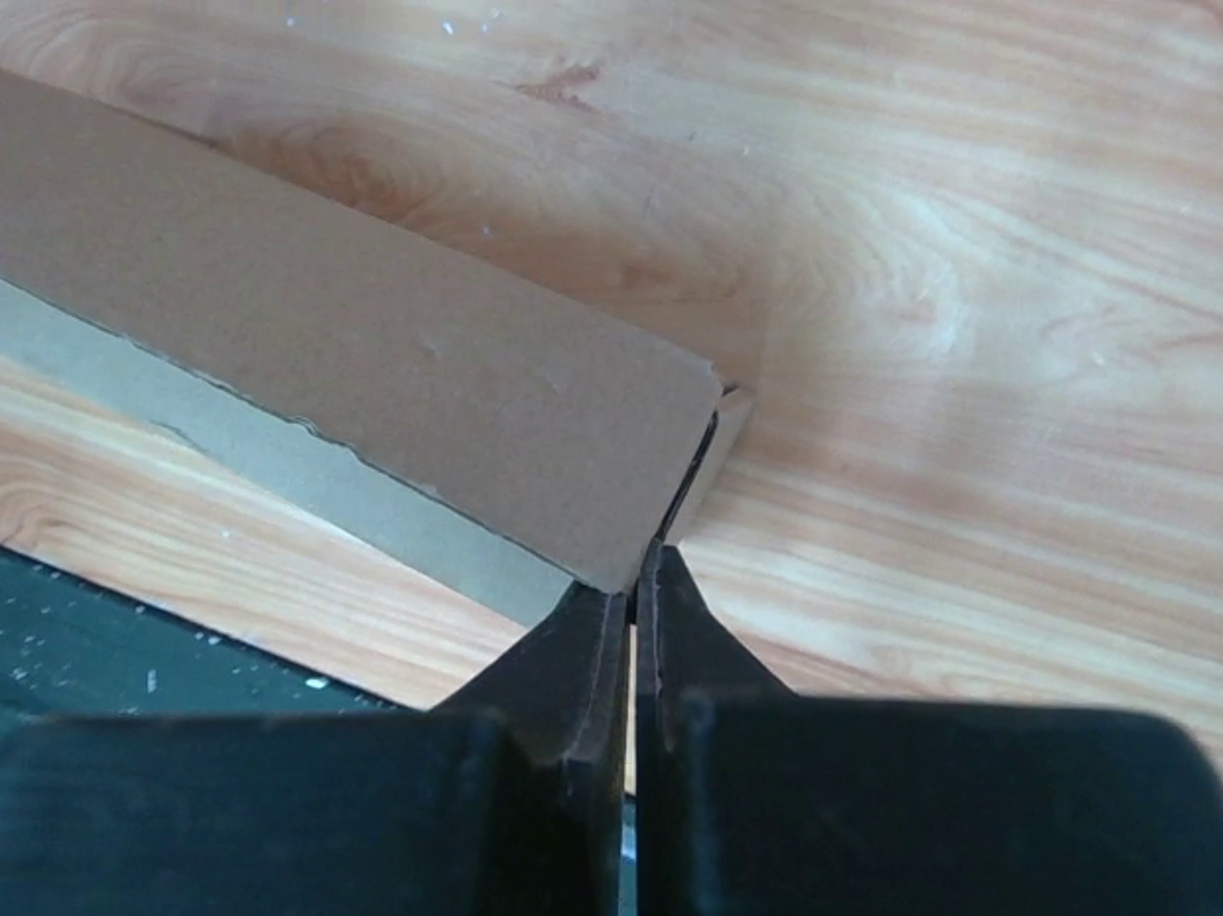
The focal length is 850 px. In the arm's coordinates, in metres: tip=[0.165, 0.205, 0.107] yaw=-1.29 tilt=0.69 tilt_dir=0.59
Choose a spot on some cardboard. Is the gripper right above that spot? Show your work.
Cardboard: at (455, 412)
Where the gripper would land: (696, 454)
Offset right in the image ~ -0.023 m
Offset up in the image ~ 0.028 m
Image right, in the arm's axes = (cos(yaw), sin(yaw)) = (cos(-1.29), sin(-1.29)) = (0.277, -0.961)
Image up, in the arm's axes = (-sin(yaw), cos(yaw)) = (0.961, 0.277)
Move = offset right * image right + offset up * image up = -0.023 * (0.277, -0.961) + 0.028 * (0.961, 0.277) = (0.021, 0.030) m
New position = tip + move = (0.165, 0.205) + (0.021, 0.030) = (0.186, 0.235) m
Length of the move = sqrt(0.021**2 + 0.030**2) = 0.037 m
Lined up (within 0.02 m)? 0.037 >= 0.02, so no
